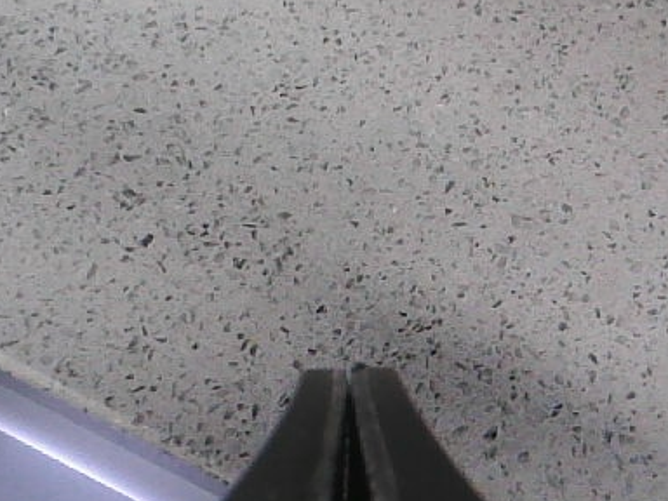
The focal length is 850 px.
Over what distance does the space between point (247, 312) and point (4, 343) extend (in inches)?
2.29

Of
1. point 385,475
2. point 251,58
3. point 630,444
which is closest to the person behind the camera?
point 385,475

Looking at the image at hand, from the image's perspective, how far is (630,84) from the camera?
253 mm

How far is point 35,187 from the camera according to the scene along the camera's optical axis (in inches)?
8.83

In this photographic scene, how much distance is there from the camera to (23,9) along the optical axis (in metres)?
0.244

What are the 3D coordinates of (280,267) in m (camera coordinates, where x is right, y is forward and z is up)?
(-0.014, 0.221, -0.004)

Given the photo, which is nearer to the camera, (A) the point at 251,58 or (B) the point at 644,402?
(B) the point at 644,402

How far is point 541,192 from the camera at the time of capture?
0.236 m

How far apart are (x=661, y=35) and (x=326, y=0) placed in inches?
4.07

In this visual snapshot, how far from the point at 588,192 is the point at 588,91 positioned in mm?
34

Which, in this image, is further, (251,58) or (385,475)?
(251,58)

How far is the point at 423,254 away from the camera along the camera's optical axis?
0.740ft

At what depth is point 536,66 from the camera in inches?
9.94

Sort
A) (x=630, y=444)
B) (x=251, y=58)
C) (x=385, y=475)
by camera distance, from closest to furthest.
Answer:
(x=385, y=475) → (x=630, y=444) → (x=251, y=58)

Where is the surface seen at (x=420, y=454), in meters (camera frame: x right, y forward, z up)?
(0.009, 0.089, -0.021)

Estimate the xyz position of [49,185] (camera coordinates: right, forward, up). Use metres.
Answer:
(-0.074, 0.224, 0.017)

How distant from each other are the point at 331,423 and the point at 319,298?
12.3cm

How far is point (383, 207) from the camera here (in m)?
0.230

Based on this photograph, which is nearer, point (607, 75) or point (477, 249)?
point (477, 249)

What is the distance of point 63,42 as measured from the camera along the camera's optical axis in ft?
0.792

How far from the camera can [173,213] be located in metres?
0.224

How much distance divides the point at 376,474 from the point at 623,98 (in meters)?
0.195

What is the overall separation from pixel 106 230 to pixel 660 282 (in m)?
0.146
